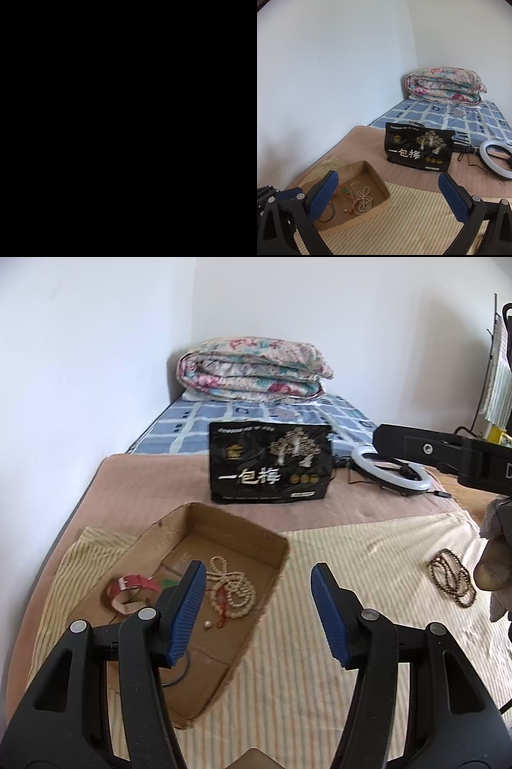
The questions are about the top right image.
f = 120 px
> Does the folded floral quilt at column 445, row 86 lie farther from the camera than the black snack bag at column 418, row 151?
Yes.
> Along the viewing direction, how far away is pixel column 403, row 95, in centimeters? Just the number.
116.6
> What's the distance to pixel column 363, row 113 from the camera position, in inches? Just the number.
29.1
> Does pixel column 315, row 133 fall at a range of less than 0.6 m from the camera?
Yes.
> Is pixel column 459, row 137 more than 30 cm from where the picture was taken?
Yes.
